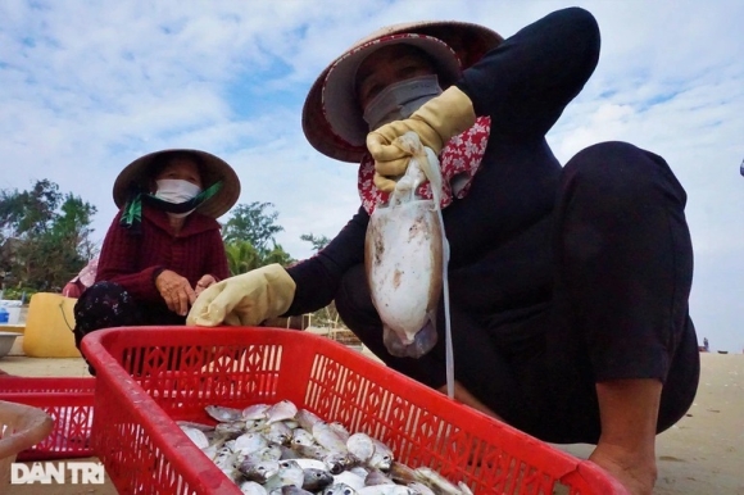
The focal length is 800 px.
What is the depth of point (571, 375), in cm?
127.9
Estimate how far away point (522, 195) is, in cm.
147.1
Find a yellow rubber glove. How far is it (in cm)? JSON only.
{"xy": [244, 298], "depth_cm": 152.2}
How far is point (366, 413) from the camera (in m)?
1.37
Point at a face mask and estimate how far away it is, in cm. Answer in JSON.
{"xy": [400, 100], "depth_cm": 148.6}
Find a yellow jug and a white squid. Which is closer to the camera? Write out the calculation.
Yellow jug: at (50, 327), depth ≈ 397.0 cm
White squid: at (408, 255), depth ≈ 118.9 cm
Compare the depths: 118.9 < 397.0
Answer: white squid
